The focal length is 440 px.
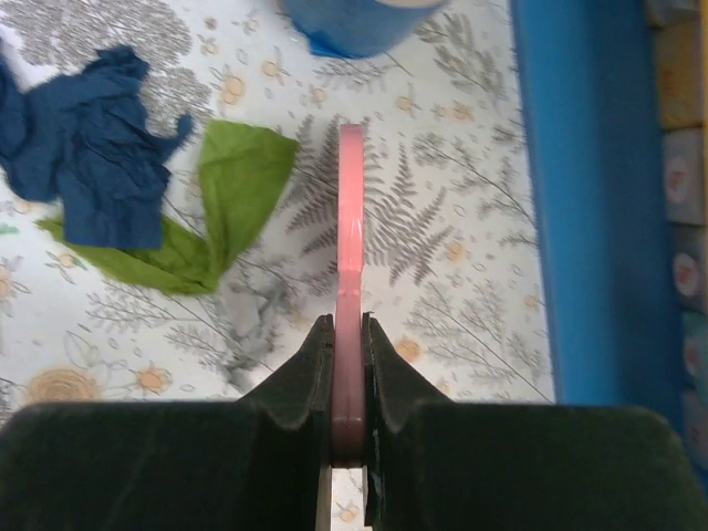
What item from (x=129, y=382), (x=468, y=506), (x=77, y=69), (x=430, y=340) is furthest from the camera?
(x=430, y=340)

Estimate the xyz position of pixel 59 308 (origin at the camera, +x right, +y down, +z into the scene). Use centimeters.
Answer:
(-18.0, 2.3, 26.2)

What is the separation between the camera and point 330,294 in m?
0.300

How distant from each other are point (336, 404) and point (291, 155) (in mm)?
208

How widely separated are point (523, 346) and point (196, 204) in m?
0.264

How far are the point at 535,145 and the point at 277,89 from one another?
0.183m

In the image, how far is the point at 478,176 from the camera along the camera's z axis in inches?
12.18

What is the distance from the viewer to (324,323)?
0.437ft

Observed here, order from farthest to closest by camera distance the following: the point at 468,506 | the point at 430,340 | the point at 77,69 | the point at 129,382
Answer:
the point at 430,340, the point at 129,382, the point at 77,69, the point at 468,506

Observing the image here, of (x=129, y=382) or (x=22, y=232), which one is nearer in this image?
(x=22, y=232)

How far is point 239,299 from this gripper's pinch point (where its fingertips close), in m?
0.156

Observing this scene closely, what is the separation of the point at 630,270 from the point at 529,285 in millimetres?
83

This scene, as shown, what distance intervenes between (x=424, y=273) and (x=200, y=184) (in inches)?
6.34

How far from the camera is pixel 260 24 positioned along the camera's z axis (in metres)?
0.261

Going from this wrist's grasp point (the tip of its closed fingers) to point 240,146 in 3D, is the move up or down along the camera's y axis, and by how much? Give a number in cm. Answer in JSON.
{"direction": "up", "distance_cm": 9.5}

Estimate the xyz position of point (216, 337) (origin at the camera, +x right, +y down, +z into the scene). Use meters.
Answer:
(-0.091, 0.045, 0.287)

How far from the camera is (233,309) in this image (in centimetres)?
28.7

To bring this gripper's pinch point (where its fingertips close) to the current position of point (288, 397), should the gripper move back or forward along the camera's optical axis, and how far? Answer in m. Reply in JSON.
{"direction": "back", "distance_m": 0.070}

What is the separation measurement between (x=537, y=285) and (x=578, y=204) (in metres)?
0.068

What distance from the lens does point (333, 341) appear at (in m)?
0.116

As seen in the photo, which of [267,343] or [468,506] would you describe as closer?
[468,506]

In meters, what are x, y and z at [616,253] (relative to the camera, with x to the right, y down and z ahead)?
(0.203, -0.013, 0.334)

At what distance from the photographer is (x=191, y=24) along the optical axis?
253mm

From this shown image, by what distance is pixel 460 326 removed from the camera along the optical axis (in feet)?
1.073

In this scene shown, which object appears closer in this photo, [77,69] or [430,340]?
[77,69]

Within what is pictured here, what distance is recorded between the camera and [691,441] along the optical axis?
1.205ft

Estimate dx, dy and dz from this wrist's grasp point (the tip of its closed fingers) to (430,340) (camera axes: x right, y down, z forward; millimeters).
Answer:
(58, 33, 174)
